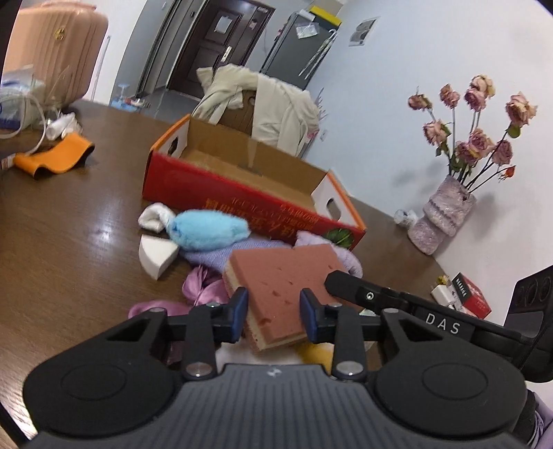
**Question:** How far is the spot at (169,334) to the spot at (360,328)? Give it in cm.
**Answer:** about 7.1 cm

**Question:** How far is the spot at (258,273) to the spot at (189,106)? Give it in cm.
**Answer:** about 394.7 cm

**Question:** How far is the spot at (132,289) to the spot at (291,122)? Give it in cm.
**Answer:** about 100.8 cm

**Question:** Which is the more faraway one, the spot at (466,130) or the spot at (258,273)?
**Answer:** the spot at (466,130)

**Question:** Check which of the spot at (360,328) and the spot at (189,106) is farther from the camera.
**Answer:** the spot at (189,106)

